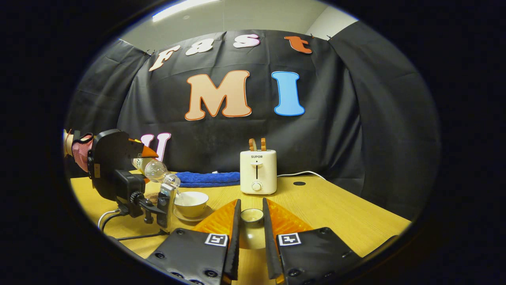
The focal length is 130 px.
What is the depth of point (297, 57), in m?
0.636
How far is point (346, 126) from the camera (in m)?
0.539
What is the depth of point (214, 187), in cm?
50.5
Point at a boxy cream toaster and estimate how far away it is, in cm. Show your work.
Location: (258, 172)
Endpoints: (239, 166), (276, 166)
Size in the image = 276 − 239 = 37 px
True size ≈ 12.8 cm
Distance from the camera = focal length × true size / size in the image = 130 × 12.8 / 37 = 45.0 cm
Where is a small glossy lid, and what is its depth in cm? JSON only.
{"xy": [252, 215], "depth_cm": 11.8}
